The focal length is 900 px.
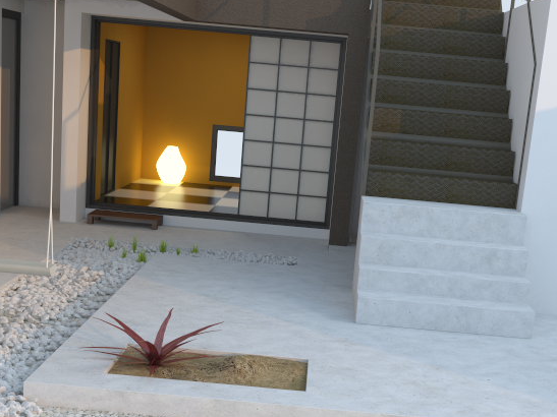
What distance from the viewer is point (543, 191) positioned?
641 centimetres

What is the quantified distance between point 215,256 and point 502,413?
4.05 m

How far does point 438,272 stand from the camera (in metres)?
6.07

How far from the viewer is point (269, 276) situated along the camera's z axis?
708 centimetres

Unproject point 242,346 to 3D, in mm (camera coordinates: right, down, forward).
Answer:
(-205, 794, 5134)

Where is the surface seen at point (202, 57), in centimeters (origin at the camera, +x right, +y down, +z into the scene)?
(-99, -196, 1200)

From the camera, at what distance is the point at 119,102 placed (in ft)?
35.1

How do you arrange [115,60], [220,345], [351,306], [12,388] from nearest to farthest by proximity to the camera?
1. [12,388]
2. [220,345]
3. [351,306]
4. [115,60]

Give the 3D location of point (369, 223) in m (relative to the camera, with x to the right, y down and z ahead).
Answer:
(0.64, 0.11, 6.35)

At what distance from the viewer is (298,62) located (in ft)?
30.4

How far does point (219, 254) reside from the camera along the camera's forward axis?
8.16m

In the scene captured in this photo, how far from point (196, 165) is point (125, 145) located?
1.26 meters

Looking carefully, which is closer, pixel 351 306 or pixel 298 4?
pixel 351 306

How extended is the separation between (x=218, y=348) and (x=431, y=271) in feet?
5.78

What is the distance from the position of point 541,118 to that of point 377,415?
3.01 metres

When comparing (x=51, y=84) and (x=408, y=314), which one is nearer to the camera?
(x=408, y=314)

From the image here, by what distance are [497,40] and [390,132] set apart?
139 centimetres

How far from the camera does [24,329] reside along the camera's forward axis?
17.8ft

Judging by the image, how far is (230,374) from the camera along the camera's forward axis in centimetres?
460

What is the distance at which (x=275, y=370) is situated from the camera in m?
4.72

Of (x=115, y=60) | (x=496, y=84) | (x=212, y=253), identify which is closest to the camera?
(x=496, y=84)

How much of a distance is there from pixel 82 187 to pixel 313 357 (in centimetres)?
495

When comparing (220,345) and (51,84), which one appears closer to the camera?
(220,345)
